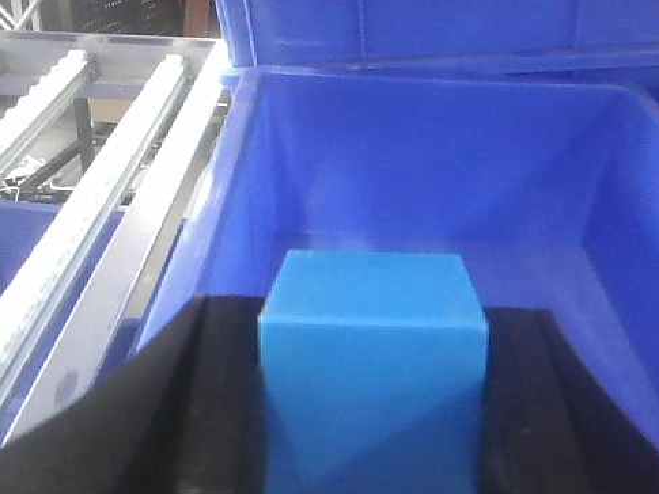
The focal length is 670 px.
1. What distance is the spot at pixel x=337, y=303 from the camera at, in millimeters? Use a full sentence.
From the lens, the spot at pixel x=337, y=303 is about 105 mm away.
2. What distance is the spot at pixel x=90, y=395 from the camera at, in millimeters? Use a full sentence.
From the lens, the spot at pixel x=90, y=395 is about 87 mm away.
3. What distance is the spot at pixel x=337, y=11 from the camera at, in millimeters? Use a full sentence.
From the lens, the spot at pixel x=337, y=11 is about 581 mm away.
